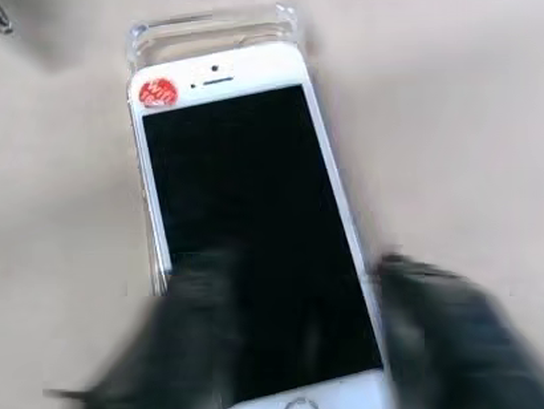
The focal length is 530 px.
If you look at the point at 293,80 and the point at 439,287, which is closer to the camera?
the point at 439,287

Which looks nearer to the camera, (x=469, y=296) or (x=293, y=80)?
(x=469, y=296)

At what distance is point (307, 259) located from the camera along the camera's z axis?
0.461ft

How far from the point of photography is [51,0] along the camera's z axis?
6.70 inches

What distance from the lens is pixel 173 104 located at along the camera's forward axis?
15.3 cm

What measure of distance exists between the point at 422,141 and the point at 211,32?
7.6cm

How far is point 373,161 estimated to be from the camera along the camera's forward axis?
0.529 feet

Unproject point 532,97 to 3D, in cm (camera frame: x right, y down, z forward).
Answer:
(8.2, -3.4, 17.1)

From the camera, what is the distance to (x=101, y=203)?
0.495 feet

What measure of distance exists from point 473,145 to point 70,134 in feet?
0.401

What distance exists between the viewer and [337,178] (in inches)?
5.93

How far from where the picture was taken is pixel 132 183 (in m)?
0.155

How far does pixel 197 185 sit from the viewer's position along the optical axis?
146mm

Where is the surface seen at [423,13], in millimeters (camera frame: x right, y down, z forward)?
(50, -63, 179)

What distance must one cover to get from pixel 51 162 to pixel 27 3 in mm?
57

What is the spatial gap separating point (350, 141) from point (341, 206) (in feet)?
0.085

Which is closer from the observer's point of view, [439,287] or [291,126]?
[439,287]

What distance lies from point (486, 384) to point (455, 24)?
0.146 m

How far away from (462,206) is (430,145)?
0.069ft

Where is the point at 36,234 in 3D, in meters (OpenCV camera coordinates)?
(-0.067, 0.008, 0.146)

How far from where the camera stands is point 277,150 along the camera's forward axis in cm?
15.2
